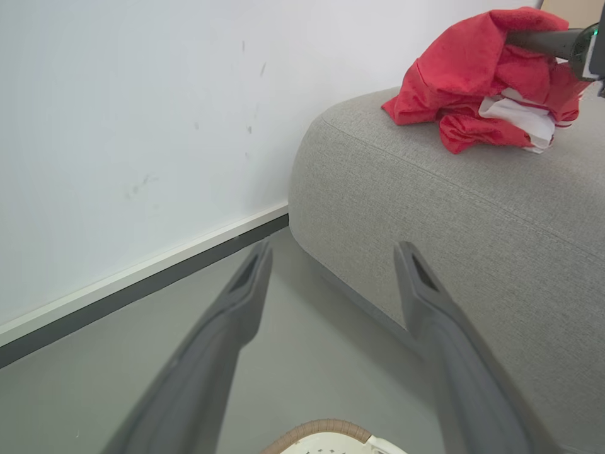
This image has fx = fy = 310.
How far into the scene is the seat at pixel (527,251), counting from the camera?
27.6 cm

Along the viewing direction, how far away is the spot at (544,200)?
28.4 cm

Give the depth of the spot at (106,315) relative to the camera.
51.5 cm

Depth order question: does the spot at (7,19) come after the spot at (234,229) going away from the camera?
no

